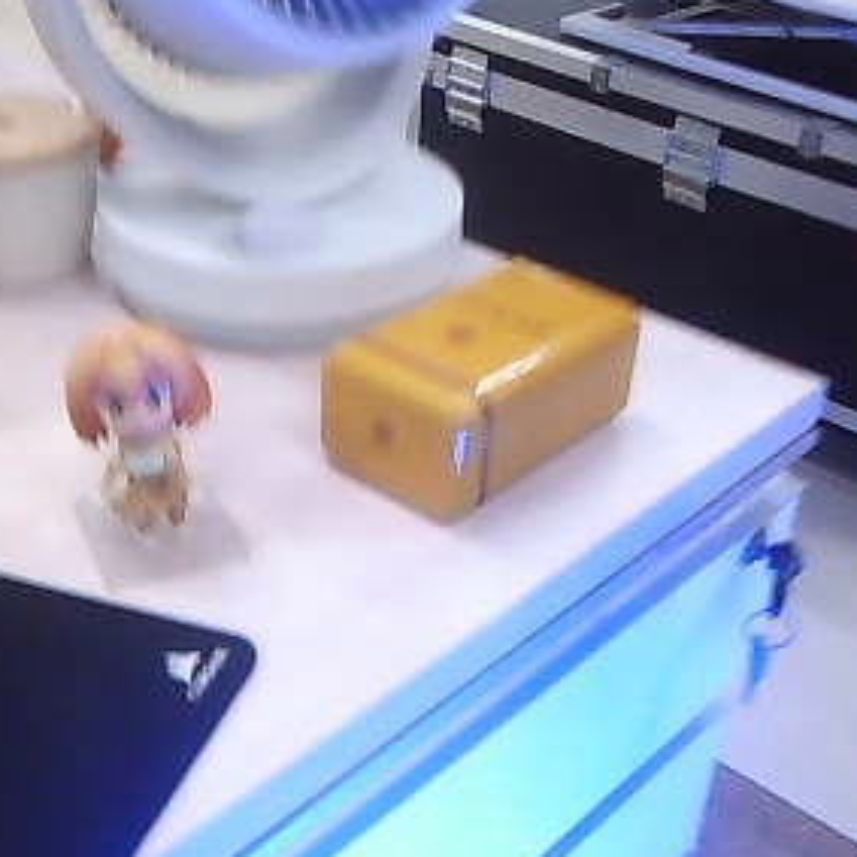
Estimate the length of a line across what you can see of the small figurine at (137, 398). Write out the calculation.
Actual span ≈ 7.5 cm
Endpoints: (106, 332), (187, 501)
Apparent span = sqrt((187 - 106)^2 + (501 - 332)^2) = 187 px
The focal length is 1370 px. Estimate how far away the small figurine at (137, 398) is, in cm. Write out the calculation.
Distance = focal length * actual span / apparent span = 1370 * 7.5 / 187 = 54.9 cm
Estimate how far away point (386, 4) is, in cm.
64.6
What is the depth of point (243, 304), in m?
0.703
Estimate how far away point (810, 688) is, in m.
1.605
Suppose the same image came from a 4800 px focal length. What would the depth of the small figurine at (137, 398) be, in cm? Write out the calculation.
Distance = focal length * actual span / apparent span = 4800 * 7.5 / 187 = 192.5 cm
